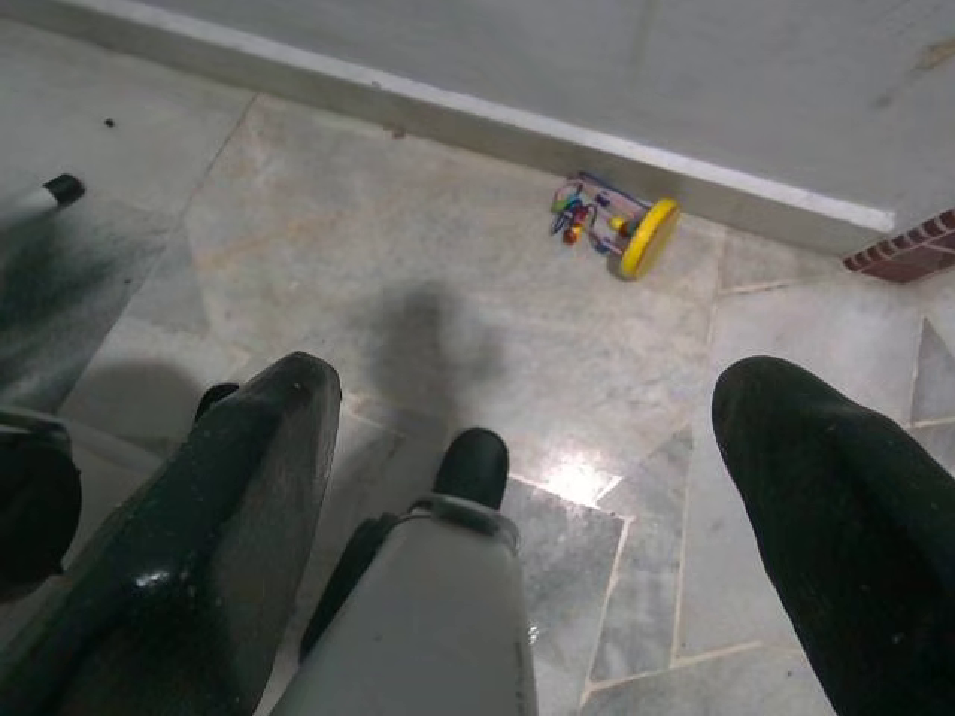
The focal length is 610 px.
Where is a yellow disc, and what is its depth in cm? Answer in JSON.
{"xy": [654, 231], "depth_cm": 56.5}
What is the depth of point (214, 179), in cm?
69.3
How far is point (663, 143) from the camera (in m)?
0.554
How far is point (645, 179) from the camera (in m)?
0.603
